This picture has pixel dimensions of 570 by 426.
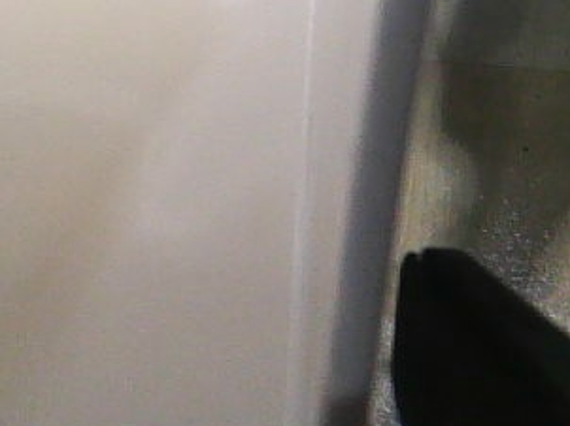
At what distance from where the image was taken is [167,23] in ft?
1.283

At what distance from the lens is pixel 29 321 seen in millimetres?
224

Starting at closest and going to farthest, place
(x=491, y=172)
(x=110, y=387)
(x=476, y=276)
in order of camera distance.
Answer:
1. (x=476, y=276)
2. (x=110, y=387)
3. (x=491, y=172)

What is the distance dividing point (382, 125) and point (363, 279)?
2.6cm

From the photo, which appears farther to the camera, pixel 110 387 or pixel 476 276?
pixel 110 387

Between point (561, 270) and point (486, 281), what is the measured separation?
2.140ft

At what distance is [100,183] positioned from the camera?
270 millimetres

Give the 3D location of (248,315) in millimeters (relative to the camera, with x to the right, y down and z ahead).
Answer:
(-9, 24, 226)

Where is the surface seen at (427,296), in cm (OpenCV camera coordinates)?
(1.6, 1.0, 11.4)

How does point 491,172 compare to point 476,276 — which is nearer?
point 476,276

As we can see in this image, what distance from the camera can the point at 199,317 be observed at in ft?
0.736

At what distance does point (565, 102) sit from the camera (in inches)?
26.62

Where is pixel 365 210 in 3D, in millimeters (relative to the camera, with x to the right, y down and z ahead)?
(12, -1, 147)

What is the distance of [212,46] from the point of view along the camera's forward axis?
0.369 metres

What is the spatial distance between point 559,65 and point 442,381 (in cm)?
59.0

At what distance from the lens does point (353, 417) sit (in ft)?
0.548

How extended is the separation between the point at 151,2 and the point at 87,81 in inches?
3.85

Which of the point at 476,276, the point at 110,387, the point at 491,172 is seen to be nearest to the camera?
the point at 476,276

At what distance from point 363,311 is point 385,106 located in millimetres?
39

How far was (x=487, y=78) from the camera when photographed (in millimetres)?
669

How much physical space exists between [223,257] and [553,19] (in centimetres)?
47.1

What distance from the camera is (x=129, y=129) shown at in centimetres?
29.7
